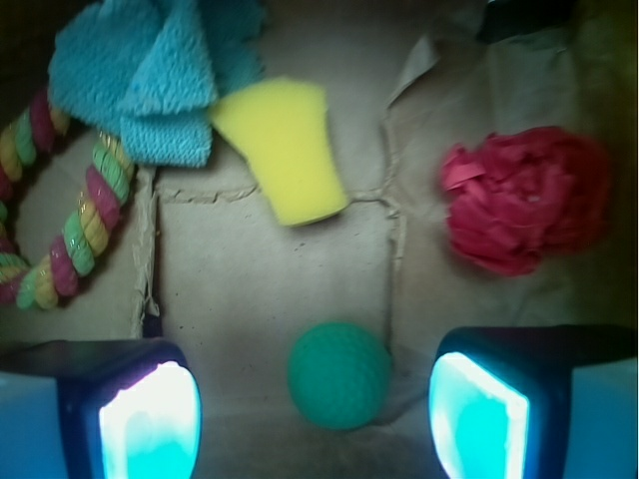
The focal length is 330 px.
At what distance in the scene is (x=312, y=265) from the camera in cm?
15.0

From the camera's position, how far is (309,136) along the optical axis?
11.9 centimetres

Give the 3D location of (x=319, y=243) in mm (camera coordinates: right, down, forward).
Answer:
(7, 0, 150)

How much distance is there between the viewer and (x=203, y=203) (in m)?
0.147

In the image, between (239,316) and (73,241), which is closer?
(73,241)

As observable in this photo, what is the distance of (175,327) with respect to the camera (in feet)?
0.479

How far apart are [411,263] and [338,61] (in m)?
0.096

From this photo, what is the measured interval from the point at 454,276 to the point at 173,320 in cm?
12.7

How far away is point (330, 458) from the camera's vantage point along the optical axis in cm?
14.3

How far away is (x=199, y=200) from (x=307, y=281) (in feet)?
0.198

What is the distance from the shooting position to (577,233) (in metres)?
0.111

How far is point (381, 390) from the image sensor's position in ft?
0.388

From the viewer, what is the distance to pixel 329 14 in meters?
0.140

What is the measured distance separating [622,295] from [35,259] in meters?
0.239

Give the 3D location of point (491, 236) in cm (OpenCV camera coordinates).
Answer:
(6.5, -0.3, 11.2)

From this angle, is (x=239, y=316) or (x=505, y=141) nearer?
(x=505, y=141)

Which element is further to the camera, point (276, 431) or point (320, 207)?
point (276, 431)

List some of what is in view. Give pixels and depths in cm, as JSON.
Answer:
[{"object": "yellow sponge", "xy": [285, 150], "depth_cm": 11.9}, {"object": "teal cloth", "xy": [151, 81], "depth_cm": 10.2}, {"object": "red ruffled puff", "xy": [524, 200], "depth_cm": 10.3}, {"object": "green ball", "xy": [339, 375], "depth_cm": 11.5}]
